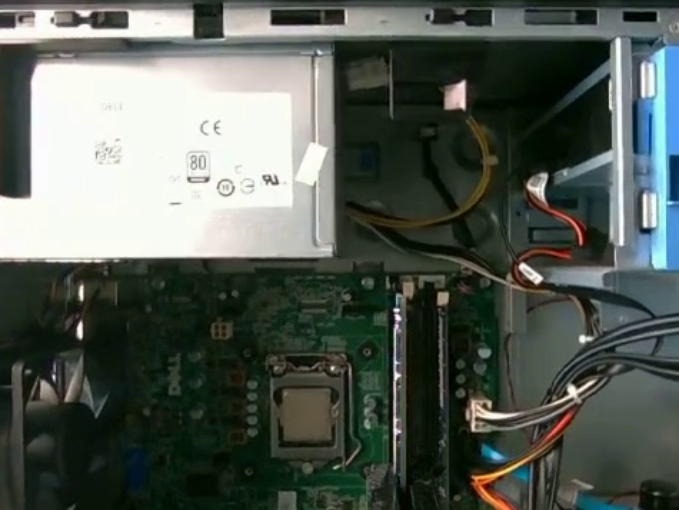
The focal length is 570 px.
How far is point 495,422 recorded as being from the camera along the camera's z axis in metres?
0.317

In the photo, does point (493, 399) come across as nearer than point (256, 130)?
No

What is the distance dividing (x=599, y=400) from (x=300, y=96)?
0.289 metres

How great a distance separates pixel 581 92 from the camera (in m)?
0.253

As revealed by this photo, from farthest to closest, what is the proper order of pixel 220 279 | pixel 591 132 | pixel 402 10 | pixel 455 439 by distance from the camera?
1. pixel 220 279
2. pixel 455 439
3. pixel 591 132
4. pixel 402 10

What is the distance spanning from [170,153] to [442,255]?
190 millimetres

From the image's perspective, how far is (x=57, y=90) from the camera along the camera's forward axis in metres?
0.219

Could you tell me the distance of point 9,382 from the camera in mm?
221

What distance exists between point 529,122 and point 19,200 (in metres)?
0.284

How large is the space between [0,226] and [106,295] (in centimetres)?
12.0

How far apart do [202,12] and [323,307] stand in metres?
0.196

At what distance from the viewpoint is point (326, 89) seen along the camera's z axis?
0.216 metres

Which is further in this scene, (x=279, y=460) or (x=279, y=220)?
(x=279, y=460)

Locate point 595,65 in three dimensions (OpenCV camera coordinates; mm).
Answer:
(111, -82, 241)

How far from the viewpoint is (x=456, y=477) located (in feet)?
1.087

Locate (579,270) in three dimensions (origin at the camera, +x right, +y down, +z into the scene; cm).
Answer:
(10.6, 0.7, 24.5)

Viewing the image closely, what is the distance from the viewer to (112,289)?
336 millimetres

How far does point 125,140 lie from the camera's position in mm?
218

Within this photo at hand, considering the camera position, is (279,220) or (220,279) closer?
(279,220)

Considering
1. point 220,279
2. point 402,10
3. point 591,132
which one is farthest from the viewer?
point 220,279

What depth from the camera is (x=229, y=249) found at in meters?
0.216

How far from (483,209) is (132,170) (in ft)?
0.743

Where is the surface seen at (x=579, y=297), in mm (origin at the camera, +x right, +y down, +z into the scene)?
(139, 25, 320)
